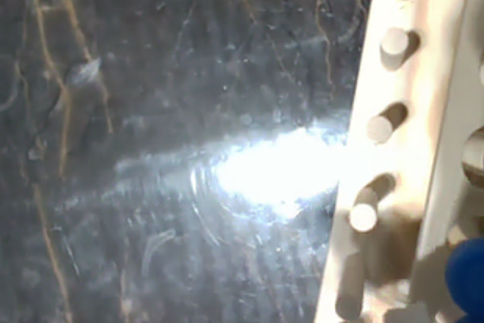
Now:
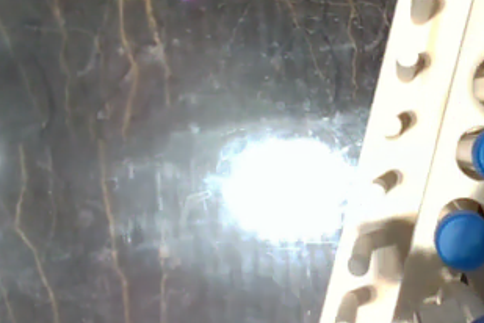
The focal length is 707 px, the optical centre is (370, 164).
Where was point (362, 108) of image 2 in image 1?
[343, 111]
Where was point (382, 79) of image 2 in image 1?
[363, 69]
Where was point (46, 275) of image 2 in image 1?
out of view
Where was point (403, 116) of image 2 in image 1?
[392, 112]
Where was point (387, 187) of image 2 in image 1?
[378, 198]
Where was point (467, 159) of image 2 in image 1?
[479, 168]
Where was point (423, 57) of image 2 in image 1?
[413, 38]
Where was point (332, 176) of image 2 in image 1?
[317, 195]
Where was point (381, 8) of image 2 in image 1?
out of view
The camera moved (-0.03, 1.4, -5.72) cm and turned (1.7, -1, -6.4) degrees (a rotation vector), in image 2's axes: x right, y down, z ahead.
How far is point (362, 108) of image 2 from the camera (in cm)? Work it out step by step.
Same point in image 1: (343, 111)
Lens distortion: small
Without the rotation = (343, 111) rotated by (-1.7, 1, 6.4) degrees = (360, 130)
Shift in y = 130 - 108 = 22 px
Pixels from centre = 130 - 164 = -34 px
Depth = (focal length × move down - pixels from centre × move ahead) / shift = (707 × 1.4 - (-34) × (-5.72)) / 22 = (989.8 - 194.48) / 22 = 795.32 / 22 = 36.2 cm
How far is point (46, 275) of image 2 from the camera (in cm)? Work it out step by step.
Same point in image 1: out of view, so can't triangulate
Depth ≈ 36.6 cm
